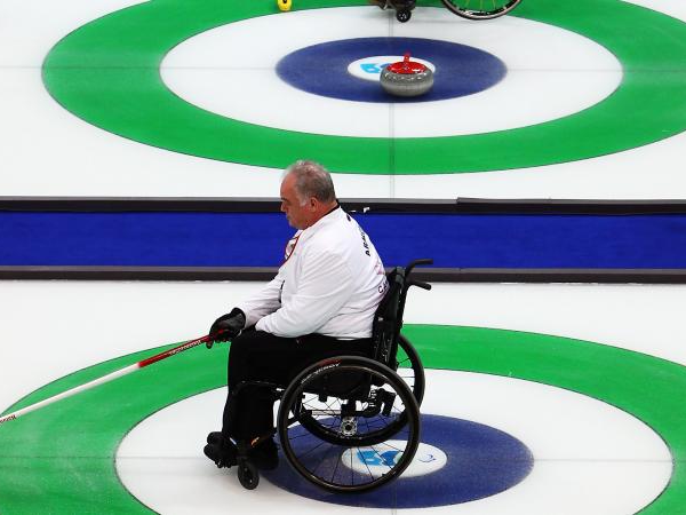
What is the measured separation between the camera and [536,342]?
64.5 feet

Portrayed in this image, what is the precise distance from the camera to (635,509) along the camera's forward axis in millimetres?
16154

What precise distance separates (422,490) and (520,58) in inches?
500

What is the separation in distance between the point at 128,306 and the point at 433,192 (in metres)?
3.88

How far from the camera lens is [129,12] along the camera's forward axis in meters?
31.4

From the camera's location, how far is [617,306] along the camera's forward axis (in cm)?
2063

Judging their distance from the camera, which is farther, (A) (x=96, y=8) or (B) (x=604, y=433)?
(A) (x=96, y=8)

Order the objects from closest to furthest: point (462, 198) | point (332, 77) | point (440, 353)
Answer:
point (440, 353) → point (462, 198) → point (332, 77)

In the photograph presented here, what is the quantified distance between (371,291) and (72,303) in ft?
15.4

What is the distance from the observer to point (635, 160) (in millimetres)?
25130

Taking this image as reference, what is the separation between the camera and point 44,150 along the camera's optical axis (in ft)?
84.2

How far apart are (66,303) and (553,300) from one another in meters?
2.68

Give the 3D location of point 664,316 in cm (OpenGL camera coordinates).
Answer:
(173, -32, -2036)

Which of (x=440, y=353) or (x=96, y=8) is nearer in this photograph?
(x=440, y=353)

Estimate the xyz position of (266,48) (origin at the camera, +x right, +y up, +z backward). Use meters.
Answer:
(-0.59, 1.63, -29.48)

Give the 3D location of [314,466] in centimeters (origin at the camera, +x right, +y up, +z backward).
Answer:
(-13, -93, -1686)

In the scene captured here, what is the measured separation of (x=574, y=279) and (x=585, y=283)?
0.07 m

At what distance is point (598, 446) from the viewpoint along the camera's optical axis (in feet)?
56.8

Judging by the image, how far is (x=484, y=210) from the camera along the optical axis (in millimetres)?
23432

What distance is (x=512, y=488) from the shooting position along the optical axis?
54.4 ft

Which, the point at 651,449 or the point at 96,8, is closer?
the point at 651,449

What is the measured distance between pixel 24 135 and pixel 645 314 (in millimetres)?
7046

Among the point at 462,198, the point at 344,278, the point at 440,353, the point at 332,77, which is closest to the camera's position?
the point at 344,278
